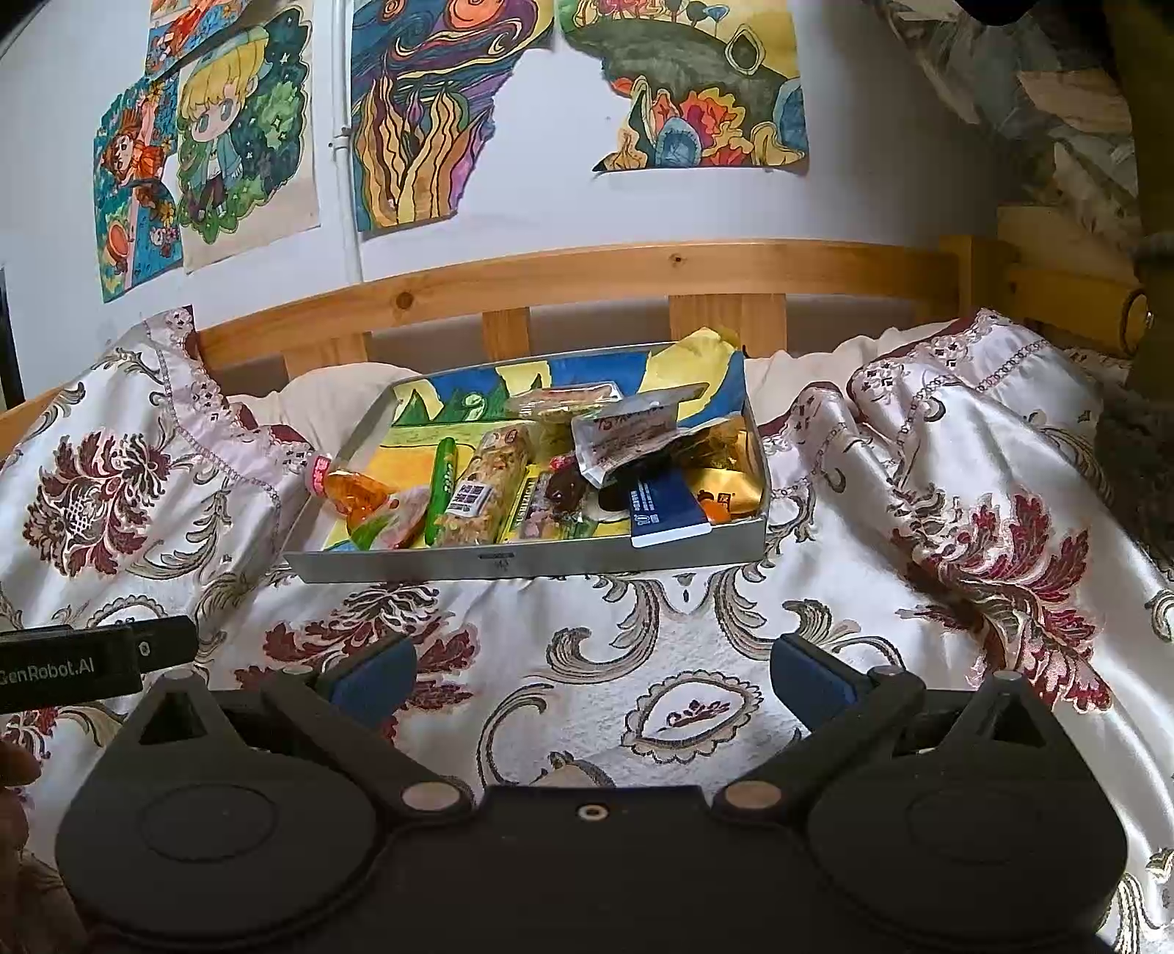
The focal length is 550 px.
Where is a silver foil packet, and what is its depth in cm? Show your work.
Location: (624, 441)
Opposite edges: (576, 460), (700, 383)
Size in the image = √((700 - 576)² + (460 - 383)²) = 146 px
Actual size ≈ 10.3 cm
Distance = focal length · actual size / size in the image = 550 · 10.3 / 146 = 38.8 cm
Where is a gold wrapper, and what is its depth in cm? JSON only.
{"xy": [734, 492], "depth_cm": 33.3}
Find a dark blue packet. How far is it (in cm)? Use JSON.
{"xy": [665, 507], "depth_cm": 32.2}
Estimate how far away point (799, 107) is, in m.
0.45
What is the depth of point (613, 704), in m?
0.24
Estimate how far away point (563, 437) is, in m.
0.43
